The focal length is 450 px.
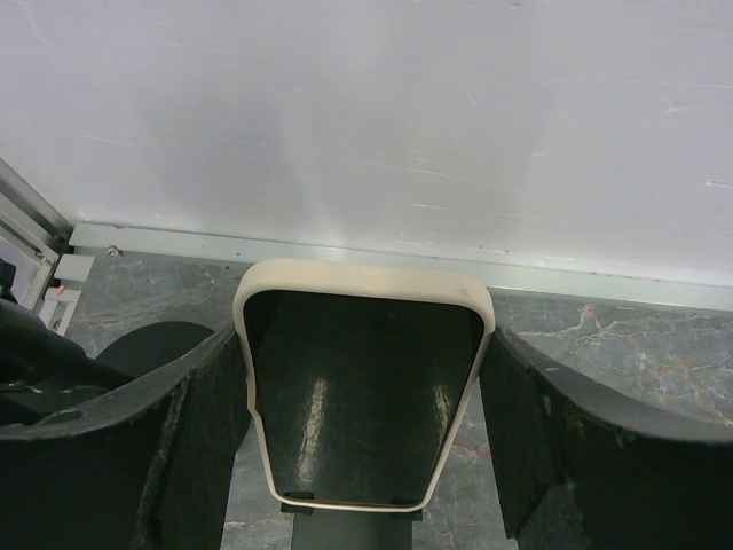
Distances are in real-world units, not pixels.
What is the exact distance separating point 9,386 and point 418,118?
21.2cm

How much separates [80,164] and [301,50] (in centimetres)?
19.1

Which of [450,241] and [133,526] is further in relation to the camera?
[450,241]

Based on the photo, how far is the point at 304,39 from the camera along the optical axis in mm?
204

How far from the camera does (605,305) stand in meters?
0.338

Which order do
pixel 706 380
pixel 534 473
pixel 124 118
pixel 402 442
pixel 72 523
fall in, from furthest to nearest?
1. pixel 706 380
2. pixel 124 118
3. pixel 402 442
4. pixel 534 473
5. pixel 72 523

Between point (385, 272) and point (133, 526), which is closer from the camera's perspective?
point (133, 526)

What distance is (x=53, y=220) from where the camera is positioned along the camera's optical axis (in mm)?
355

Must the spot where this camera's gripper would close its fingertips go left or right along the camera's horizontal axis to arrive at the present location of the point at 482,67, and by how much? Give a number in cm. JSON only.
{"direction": "right", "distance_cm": 5.3}

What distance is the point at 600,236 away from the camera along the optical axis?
0.321 m

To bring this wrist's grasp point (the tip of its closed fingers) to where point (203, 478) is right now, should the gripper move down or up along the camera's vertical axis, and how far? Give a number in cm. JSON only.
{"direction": "down", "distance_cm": 2.7}

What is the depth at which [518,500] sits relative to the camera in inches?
4.23

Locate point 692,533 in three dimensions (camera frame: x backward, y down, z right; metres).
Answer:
(-0.054, 0.031, 0.039)

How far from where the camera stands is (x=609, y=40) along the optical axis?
0.628 ft

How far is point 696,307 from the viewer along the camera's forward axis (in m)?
0.340

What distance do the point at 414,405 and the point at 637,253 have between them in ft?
0.884

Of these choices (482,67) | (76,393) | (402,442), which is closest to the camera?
(402,442)

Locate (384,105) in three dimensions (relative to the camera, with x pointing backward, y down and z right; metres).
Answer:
(-0.235, -0.089, 0.006)

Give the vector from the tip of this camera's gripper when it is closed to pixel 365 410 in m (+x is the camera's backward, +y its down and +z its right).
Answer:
(-0.002, 0.027, -0.001)

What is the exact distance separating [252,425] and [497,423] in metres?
0.209

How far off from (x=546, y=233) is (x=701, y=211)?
0.309 feet

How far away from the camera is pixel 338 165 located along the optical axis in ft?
0.919

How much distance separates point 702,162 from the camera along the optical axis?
0.815 feet

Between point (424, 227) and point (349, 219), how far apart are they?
5.5cm

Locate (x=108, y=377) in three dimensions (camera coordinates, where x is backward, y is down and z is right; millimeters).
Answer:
(-210, 48, -125)

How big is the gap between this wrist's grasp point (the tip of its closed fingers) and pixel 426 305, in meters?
0.039

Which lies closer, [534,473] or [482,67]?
[534,473]
